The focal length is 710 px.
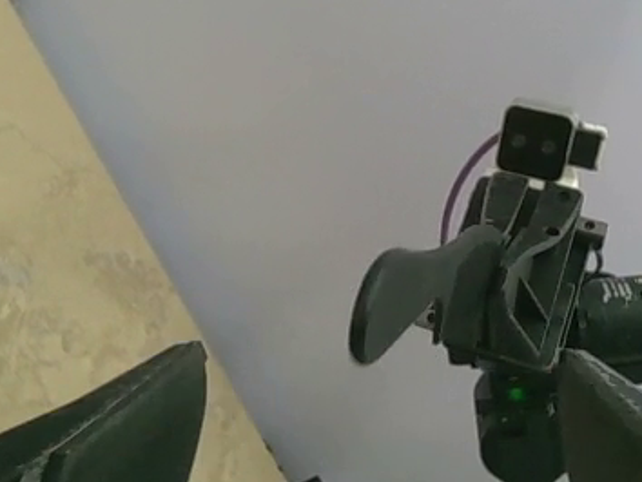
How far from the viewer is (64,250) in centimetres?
69.2

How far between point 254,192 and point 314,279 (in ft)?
0.407

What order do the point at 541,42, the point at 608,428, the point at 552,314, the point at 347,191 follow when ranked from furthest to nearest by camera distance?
the point at 347,191
the point at 541,42
the point at 552,314
the point at 608,428

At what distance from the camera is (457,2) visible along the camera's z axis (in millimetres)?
755

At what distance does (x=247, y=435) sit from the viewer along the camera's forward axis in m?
0.823

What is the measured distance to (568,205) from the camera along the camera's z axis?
367 mm

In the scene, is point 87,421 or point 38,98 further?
point 38,98

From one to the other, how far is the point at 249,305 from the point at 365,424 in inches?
8.05

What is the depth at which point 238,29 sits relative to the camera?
81.8 centimetres

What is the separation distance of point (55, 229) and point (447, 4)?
459 mm

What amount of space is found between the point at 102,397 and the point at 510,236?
0.275m

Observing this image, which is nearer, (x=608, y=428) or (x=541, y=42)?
(x=608, y=428)

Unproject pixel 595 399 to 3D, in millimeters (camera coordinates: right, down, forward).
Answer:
(45, 26, 111)

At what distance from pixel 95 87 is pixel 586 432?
84.1cm

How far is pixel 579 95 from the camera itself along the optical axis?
74.0 centimetres

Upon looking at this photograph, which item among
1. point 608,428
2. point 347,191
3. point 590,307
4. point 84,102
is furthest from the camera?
point 84,102

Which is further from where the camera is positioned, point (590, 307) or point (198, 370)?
point (590, 307)

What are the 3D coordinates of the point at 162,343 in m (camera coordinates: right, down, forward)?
(-0.162, 0.106, 0.761)

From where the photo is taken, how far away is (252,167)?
2.766ft

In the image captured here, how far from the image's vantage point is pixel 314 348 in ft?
2.846

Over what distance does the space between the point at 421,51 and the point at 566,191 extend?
437 millimetres

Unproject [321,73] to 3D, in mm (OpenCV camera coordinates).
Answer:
(3, -189, 804)

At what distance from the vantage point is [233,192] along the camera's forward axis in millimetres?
854
